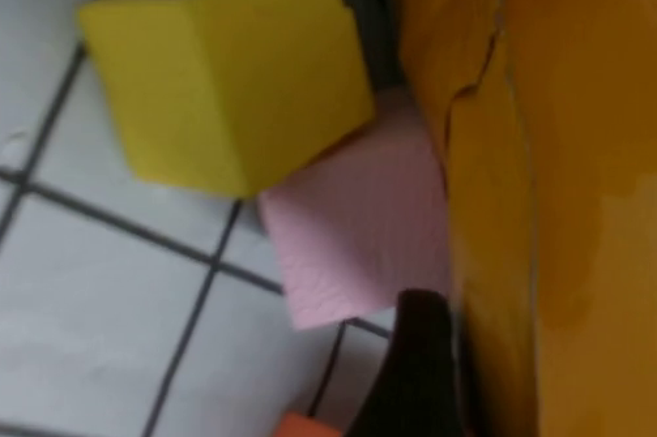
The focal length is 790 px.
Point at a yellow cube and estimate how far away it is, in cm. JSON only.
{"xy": [230, 63], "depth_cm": 13.8}
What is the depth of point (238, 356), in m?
0.192
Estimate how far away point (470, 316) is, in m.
0.102
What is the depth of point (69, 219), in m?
0.157
